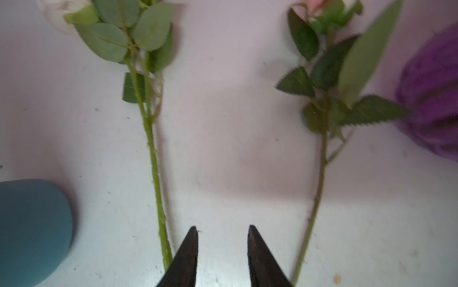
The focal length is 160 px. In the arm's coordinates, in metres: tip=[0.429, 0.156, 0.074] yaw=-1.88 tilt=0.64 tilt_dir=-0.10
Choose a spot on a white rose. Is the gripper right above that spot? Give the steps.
White rose: pixel (54, 11)
Going straight down, the gripper lands at: (227, 210)
Gap right in the picture ≈ -0.176 m
Gap up in the picture ≈ 0.190 m
Picture right, in the arm's axes = (cos(yaw), sin(yaw)) = (cos(-1.88), sin(-1.88)) = (-0.304, -0.953)
Picture up, in the arm's axes = (-sin(yaw), cos(yaw)) = (0.953, -0.304)
Move = gap right × picture right + gap up × picture up = -0.176 × (-0.304, -0.953) + 0.190 × (0.953, -0.304) = (0.235, 0.110) m
Target = tip + move = (0.429, 0.156) + (0.235, 0.110) = (0.664, 0.266) m
Distance to move = √(0.235² + 0.110²) = 0.259 m
Lined up (within 0.02 m)? 0.259 ≥ 0.02, so no
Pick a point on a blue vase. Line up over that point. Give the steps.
Blue vase: pixel (35, 211)
Going straight down, the gripper lands at: (227, 210)
Gap right in the picture ≈ -0.166 m
Gap up in the picture ≈ 0.001 m
Picture right, in the arm's axes = (cos(yaw), sin(yaw)) = (cos(-1.88), sin(-1.88)) = (-0.304, -0.953)
Picture up, in the arm's axes = (-sin(yaw), cos(yaw)) = (0.953, -0.304)
Move = gap right × picture right + gap up × picture up = -0.166 × (-0.304, -0.953) + 0.001 × (0.953, -0.304) = (0.051, 0.158) m
Target = tip + move = (0.429, 0.156) + (0.051, 0.158) = (0.480, 0.314) m
Distance to move = √(0.051² + 0.158²) = 0.166 m
Already lined up (within 0.02 m)? 0.166 ≥ 0.02, so no
